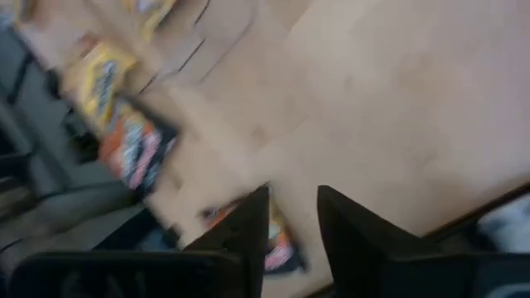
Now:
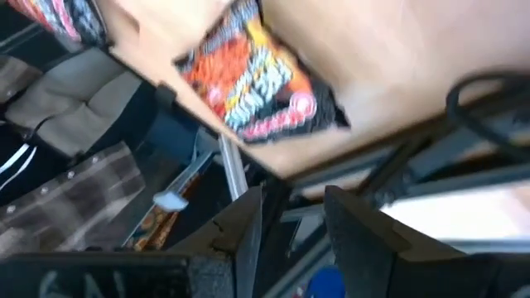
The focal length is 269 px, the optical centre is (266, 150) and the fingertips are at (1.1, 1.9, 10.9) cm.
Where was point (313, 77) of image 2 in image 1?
[290, 237]
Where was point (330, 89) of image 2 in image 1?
[298, 245]
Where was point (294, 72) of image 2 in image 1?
[281, 232]
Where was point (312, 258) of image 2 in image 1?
out of view
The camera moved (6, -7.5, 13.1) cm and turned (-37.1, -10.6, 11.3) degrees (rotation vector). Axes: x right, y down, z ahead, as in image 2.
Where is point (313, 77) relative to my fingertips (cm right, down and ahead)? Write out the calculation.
In image 1: (290, 237)
Lens distortion: small
Without the rotation = (290, 237) rotated by (37.1, 10.6, -11.3) degrees = (343, 45)
Shift in y = 45 - 77 = -32 px
Pixels from centre = 45 - 150 = -105 px
Depth = (focal length × move down - pixels from centre × move ahead) / shift = (269 × (-7.5) - (-105) × 13.1) / (-32) = (-2017.5 - (-1375.5)) / (-32) = -642 / (-32) = 20.1 cm
Right of the camera = (x - centre x) × depth / focal length = (313 - 266) × 20.1 / 269 = 3.5 cm
Down from the camera = (y - centre y) × depth / focal length = (77 - 150) × 20.1 / 269 = -5.5 cm
From the fingertips = (right, down, depth) - fingertips = (3.5, -5.5, 20.1) - (1.1, 1.9, 10.9) = (2.4, -7.4, 9.2) cm
Is that point where the fingertips would close? no
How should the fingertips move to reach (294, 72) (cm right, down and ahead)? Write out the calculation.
In image 1: (281, 232)
Lens distortion: small
Without the rotation = (281, 232) rotated by (37.1, 10.6, -11.3) degrees = (333, 41)
Shift in x = 333 - 294 = 39 px
Pixels from centre = 333 - 266 = 67 px
Depth = (focal length × move right - pixels from centre × move ahead) / shift = (269 × 6 - 67 × 13.1) / 39 = (1614 - 877.7) / 39 = 736.3 / 39 = 18.9 cm
Right of the camera = (x - centre x) × depth / focal length = (294 - 266) × 18.9 / 269 = 2.0 cm
Down from the camera = (y - centre y) × depth / focal length = (72 - 150) × 18.9 / 269 = -5.5 cm
From the fingertips = (right, down, depth) - fingertips = (2.0, -5.5, 18.9) - (1.1, 1.9, 10.9) = (0.9, -7.4, 8.0) cm
Is that point where the fingertips would close? no
